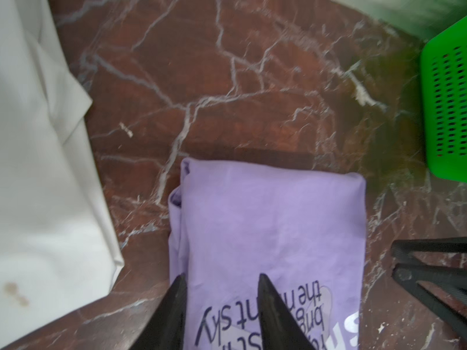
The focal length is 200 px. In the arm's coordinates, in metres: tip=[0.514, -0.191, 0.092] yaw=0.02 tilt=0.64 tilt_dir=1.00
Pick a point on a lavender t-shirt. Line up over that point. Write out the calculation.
Lavender t-shirt: at (257, 219)
Spot straight below the gripper: (195, 256)
Error right in the picture ≈ 0.053 m
Error up in the picture ≈ 0.019 m
Picture right, in the arm's axes = (cos(yaw), sin(yaw)) = (cos(0.02), sin(0.02)) = (1.000, 0.020)
Picture up, in the arm's axes = (-sin(yaw), cos(yaw)) = (-0.020, 1.000)
Move = error right * picture right + error up * picture up = 0.053 * (1.000, 0.020) + 0.019 * (-0.020, 1.000) = (0.053, 0.020) m
New position = tip + move = (0.514, -0.191) + (0.053, 0.020) = (0.567, -0.171) m
Distance to move = sqrt(0.053^2 + 0.020^2) = 0.057 m
Lined up before moving (within 0.02 m)? 0.057 >= 0.02, so no
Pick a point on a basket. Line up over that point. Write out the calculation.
Basket: at (455, 128)
Spot straight below the gripper: (195, 256)
Error right in the picture ≈ 0.358 m
Error up in the picture ≈ 0.117 m
Picture right, in the arm's axes = (cos(yaw), sin(yaw)) = (cos(0.02), sin(0.02)) = (1.000, 0.020)
Picture up, in the arm's axes = (-sin(yaw), cos(yaw)) = (-0.020, 1.000)
Move = error right * picture right + error up * picture up = 0.358 * (1.000, 0.020) + 0.117 * (-0.020, 1.000) = (0.356, 0.124) m
New position = tip + move = (0.514, -0.191) + (0.356, 0.124) = (0.870, -0.067) m
Distance to move = sqrt(0.356^2 + 0.124^2) = 0.377 m
Lined up before moving (within 0.02 m)? 0.377 >= 0.02, so no
